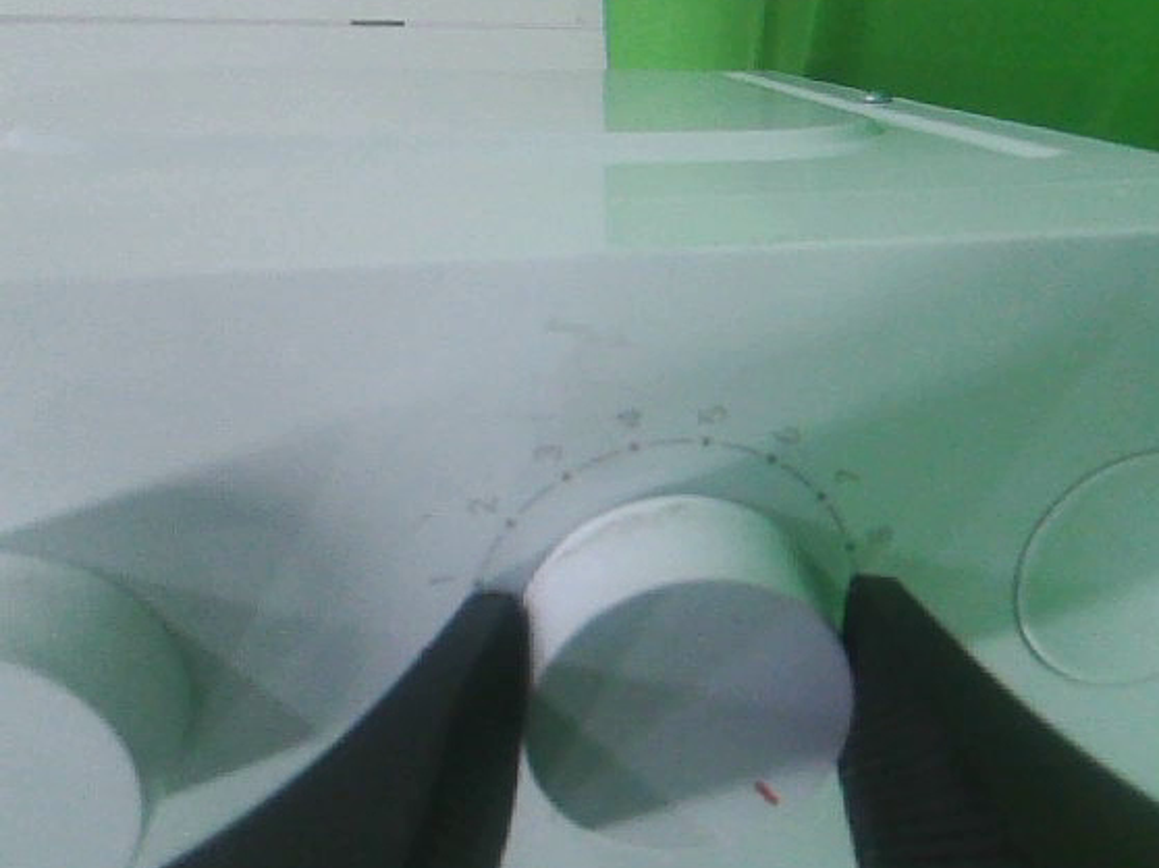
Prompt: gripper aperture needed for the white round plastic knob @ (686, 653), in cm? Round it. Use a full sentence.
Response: Side to side, the width of the white round plastic knob @ (686, 653) is about 3 centimeters.

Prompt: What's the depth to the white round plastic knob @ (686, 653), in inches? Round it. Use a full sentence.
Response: The distance between the lens and the white round plastic knob @ (686, 653) is 4 inches.

